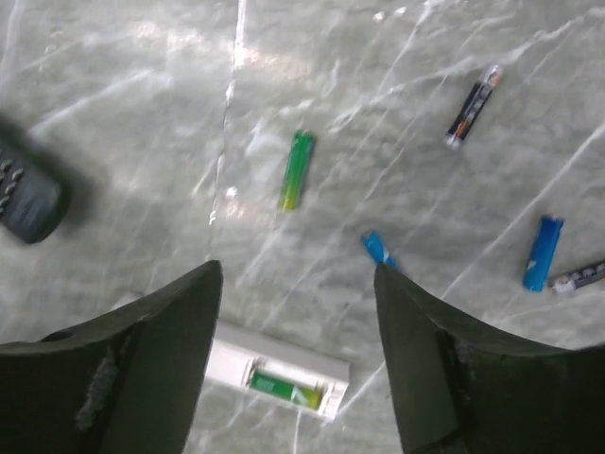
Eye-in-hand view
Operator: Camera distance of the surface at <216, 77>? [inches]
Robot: 8 inches.
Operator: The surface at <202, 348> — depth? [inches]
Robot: 5 inches.
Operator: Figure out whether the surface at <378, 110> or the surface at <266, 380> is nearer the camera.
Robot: The surface at <378, 110>.
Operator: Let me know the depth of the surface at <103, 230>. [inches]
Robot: 9 inches.
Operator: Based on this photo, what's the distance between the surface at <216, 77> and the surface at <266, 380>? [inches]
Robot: 7 inches.
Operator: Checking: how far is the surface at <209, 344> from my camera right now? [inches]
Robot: 5 inches.
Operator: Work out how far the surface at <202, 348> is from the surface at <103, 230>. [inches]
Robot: 6 inches.
